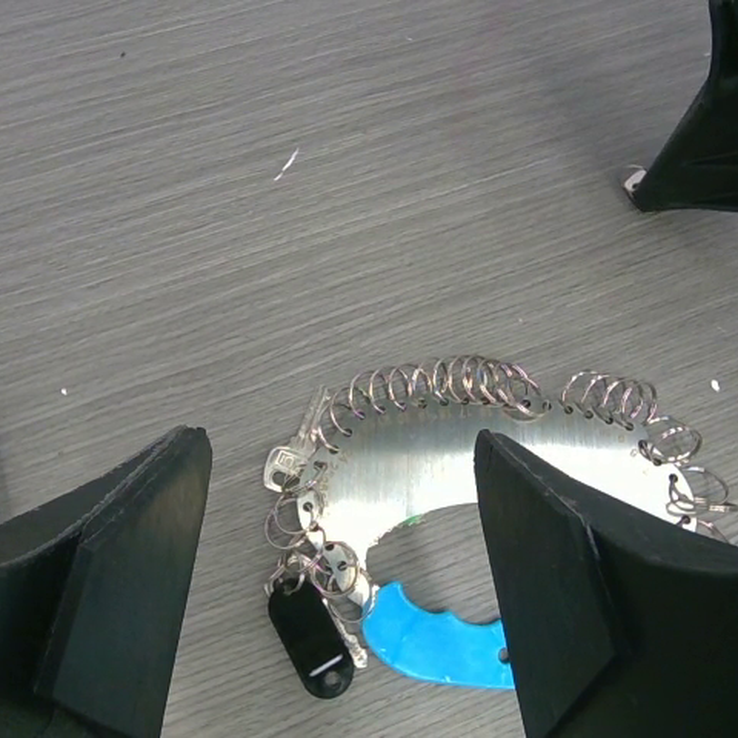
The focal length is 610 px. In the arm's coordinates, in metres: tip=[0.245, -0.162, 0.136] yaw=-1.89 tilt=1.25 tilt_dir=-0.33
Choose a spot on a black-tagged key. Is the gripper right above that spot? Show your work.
Black-tagged key: at (317, 652)
Spot straight below the gripper: (341, 515)
Offset right in the picture ~ -0.010 m
Offset up in the picture ~ -0.054 m
Picture right, in the arm's axes = (cos(yaw), sin(yaw)) = (cos(-1.89), sin(-1.89)) = (-0.314, -0.949)
Picture up, in the arm's axes = (-sin(yaw), cos(yaw)) = (0.949, -0.314)
Move = offset right * picture right + offset up * picture up = -0.010 * (-0.314, -0.949) + (-0.054) * (0.949, -0.314) = (-0.048, 0.026) m
Goal = tip + move = (0.245, -0.162) + (-0.048, 0.026) = (0.197, -0.136) m
Distance to move = sqrt((-0.048)**2 + 0.026**2) = 0.055 m
Lined up (within 0.02 m)? 0.055 >= 0.02, so no
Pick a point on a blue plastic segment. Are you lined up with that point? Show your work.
Blue plastic segment: at (431, 646)
Spot straight below the gripper: (341, 515)
Offset right in the picture ~ 0.035 m
Offset up in the picture ~ -0.053 m
Picture right, in the arm's axes = (cos(yaw), sin(yaw)) = (cos(-1.89), sin(-1.89)) = (-0.314, -0.949)
Picture up, in the arm's axes = (-sin(yaw), cos(yaw)) = (0.949, -0.314)
Move = offset right * picture right + offset up * picture up = 0.035 * (-0.314, -0.949) + (-0.053) * (0.949, -0.314) = (-0.061, -0.017) m
Goal = tip + move = (0.245, -0.162) + (-0.061, -0.017) = (0.184, -0.179) m
Distance to move = sqrt((-0.061)**2 + (-0.017)**2) = 0.063 m
Lined up (within 0.02 m)? 0.063 >= 0.02, so no
